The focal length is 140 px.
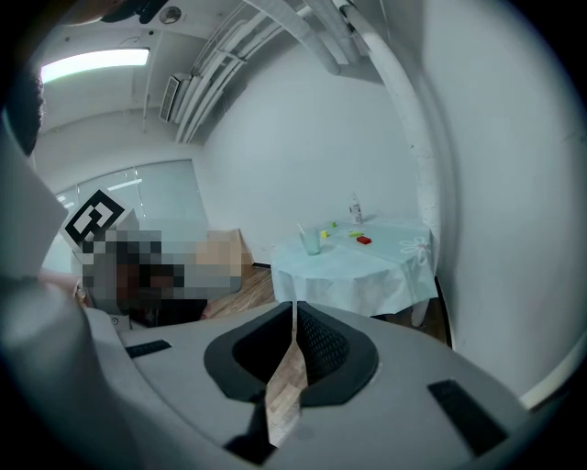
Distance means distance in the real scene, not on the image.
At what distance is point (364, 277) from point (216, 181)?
2.70 metres

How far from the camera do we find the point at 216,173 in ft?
7.08

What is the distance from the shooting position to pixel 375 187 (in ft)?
3.19

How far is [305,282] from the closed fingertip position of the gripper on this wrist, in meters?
0.33

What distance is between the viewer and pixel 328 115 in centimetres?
95.2

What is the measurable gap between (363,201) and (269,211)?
3.660ft

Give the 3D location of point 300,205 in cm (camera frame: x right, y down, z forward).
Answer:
(6.3, -30.9, 143.2)

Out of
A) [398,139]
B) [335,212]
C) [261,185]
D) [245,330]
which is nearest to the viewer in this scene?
[245,330]

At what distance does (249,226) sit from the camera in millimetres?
2083

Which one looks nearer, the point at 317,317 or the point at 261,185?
the point at 317,317

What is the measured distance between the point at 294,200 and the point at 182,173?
226.6 cm

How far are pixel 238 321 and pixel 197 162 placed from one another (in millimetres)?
3172

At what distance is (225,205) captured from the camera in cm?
230.1

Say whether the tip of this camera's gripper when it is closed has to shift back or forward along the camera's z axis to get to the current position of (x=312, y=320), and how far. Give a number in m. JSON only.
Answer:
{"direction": "back", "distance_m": 0.027}

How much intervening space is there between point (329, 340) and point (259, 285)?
6.078ft

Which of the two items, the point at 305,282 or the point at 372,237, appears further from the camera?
the point at 372,237

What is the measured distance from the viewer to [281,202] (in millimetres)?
1568

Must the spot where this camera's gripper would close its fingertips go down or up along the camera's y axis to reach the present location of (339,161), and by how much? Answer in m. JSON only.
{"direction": "up", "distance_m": 0.671}

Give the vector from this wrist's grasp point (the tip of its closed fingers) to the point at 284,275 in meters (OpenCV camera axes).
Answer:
(-0.028, 0.100, 0.395)

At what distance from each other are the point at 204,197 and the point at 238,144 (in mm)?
1267

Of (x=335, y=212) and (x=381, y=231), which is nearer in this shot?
(x=381, y=231)

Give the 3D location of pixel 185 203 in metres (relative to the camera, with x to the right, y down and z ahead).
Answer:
(-1.941, -0.561, 2.082)

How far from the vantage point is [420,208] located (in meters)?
0.61

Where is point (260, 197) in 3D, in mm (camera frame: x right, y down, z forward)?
(-446, -480, 1746)

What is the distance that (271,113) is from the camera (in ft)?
4.05

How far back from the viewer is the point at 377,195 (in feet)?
3.22

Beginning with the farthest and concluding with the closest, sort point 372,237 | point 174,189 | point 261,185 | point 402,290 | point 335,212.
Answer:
point 174,189, point 261,185, point 335,212, point 372,237, point 402,290
